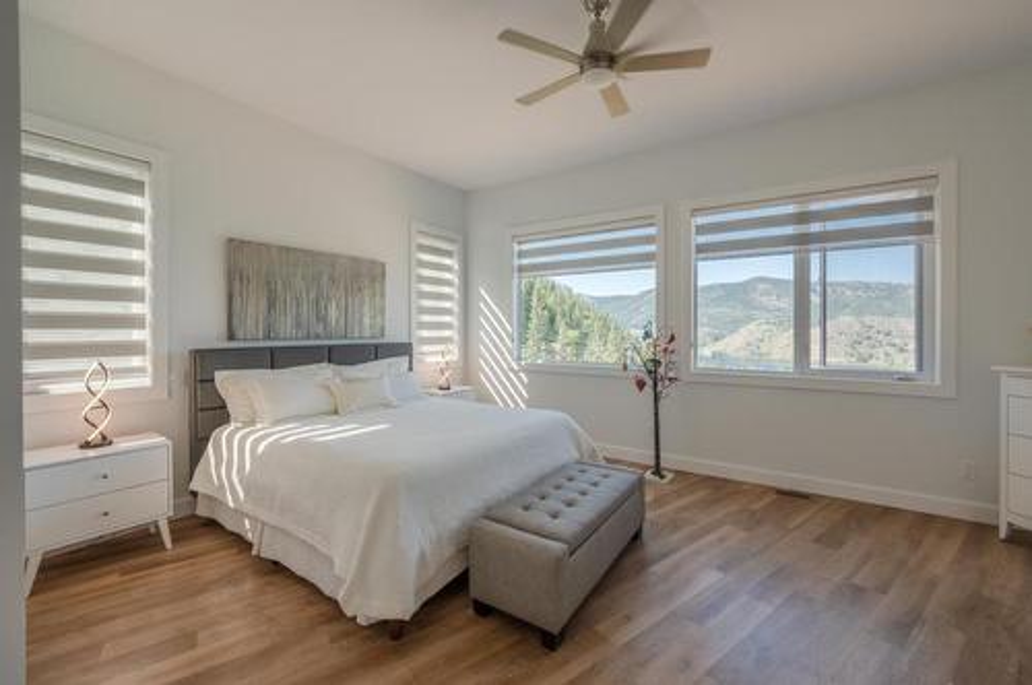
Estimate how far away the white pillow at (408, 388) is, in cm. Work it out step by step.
Opposite edges: (390, 389), (420, 383)
Physical span ≈ 26.1 cm
Span in the image = sqrt((420 - 390)^2 + (389 - 383)^2) = 31 px
Focal length ≈ 460 px
Distance = focal length * physical span / span in the image = 460 * 26.1 / 31 = 387.3 cm
